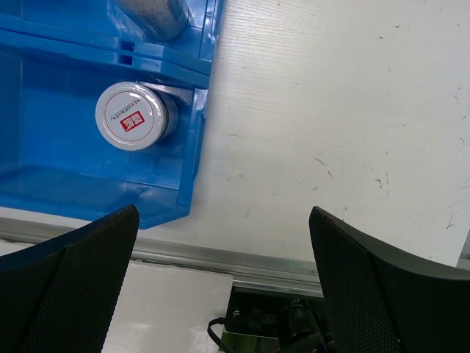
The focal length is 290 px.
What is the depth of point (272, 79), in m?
0.346
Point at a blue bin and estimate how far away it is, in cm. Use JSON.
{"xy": [61, 169], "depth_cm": 36.3}
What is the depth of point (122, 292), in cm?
40.0
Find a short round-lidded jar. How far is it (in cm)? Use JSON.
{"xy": [134, 115], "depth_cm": 25.7}
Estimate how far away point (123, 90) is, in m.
0.251
